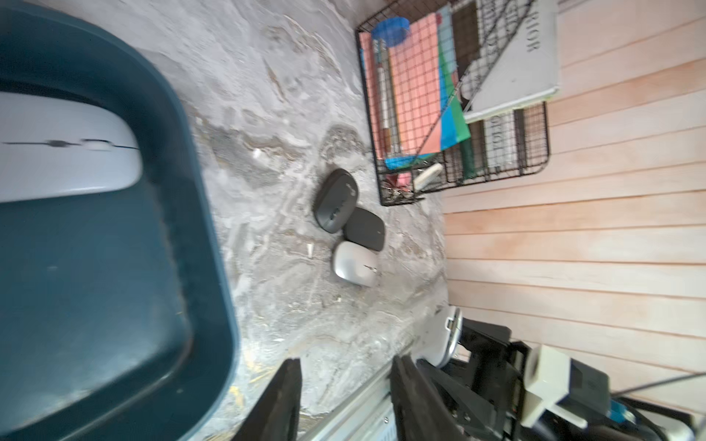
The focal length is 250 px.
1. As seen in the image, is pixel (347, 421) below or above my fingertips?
below
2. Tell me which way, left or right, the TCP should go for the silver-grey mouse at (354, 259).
right
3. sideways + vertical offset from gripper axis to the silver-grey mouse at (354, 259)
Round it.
0.01 meters right; 0.13 meters down
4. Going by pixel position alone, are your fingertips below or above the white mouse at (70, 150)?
below
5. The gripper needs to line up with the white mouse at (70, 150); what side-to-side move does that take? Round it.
0.17 meters left
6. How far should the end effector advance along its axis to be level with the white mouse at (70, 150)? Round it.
approx. 0.10 meters
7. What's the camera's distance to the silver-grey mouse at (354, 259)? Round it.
approx. 0.38 meters
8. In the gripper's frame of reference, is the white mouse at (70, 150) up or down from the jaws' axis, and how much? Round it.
0.06 meters up
